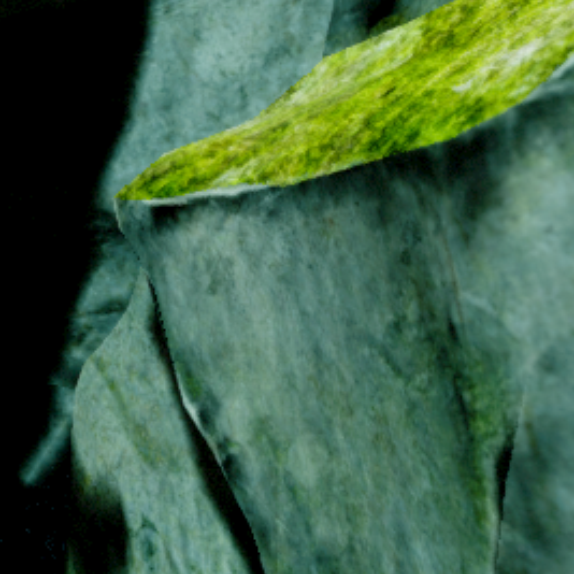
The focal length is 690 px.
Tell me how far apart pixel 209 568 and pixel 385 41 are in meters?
1.38

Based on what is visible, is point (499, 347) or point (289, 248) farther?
point (289, 248)

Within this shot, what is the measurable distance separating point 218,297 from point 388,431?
0.39 m

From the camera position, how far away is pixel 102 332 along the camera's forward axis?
208 cm

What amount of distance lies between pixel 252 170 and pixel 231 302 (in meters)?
0.24

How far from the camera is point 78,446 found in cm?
222

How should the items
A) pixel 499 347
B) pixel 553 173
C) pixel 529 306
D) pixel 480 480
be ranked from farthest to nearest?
pixel 480 480
pixel 499 347
pixel 529 306
pixel 553 173

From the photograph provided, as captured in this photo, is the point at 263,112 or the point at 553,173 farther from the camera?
the point at 263,112

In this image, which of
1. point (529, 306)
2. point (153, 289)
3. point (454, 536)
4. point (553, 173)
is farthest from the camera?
point (153, 289)

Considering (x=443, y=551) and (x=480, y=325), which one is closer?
(x=480, y=325)

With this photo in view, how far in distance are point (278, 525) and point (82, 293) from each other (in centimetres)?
98

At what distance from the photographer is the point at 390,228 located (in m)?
0.92

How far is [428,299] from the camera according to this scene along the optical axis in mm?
899

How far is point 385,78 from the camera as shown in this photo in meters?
1.19

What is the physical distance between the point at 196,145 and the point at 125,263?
0.60 m

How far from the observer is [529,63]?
0.79 metres

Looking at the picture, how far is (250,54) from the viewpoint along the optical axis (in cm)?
161

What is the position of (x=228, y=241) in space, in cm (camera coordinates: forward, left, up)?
(122, 11, 9)

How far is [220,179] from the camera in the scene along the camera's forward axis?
1.23m

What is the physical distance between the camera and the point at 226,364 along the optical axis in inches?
51.0

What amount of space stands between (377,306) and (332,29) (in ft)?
2.89

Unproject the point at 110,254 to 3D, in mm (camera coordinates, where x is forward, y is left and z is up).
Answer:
(1931, 505, 97)

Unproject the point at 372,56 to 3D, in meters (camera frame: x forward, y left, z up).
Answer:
(1.44, -0.18, 0.50)
